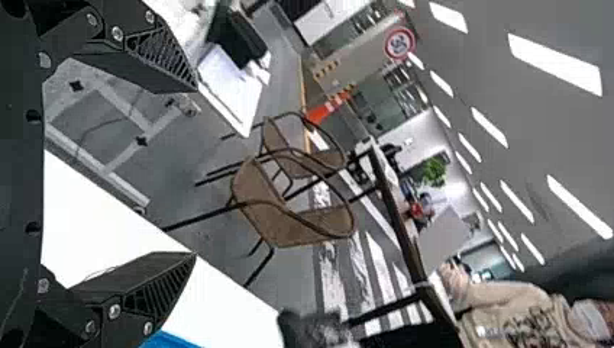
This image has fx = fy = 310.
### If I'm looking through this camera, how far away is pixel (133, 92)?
approx. 180.2 centimetres

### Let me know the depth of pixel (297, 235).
approx. 154.8 centimetres

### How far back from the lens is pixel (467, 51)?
approx. 495.4 centimetres

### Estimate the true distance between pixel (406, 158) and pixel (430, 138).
approx. 92.0 centimetres

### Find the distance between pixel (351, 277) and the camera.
approx. 329.4 centimetres

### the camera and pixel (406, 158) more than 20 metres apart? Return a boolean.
false

